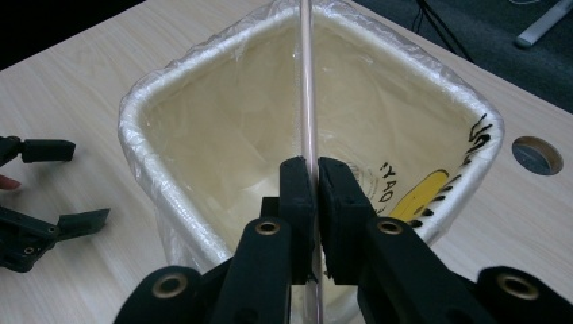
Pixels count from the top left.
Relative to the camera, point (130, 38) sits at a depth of 408 millimeters.
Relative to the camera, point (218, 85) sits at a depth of 196 millimeters.
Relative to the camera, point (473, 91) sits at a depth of 159 millimeters.
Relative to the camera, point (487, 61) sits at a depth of 1287 millimeters.
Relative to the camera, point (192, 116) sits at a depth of 195 millimeters.
